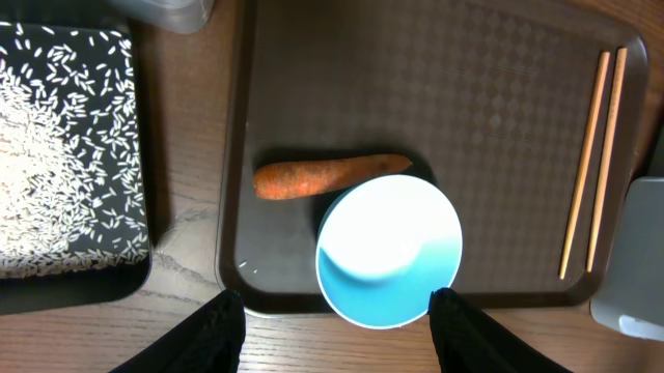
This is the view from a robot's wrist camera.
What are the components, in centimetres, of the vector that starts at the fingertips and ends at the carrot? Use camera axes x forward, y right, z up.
(15.0, -3.4, 3.8)
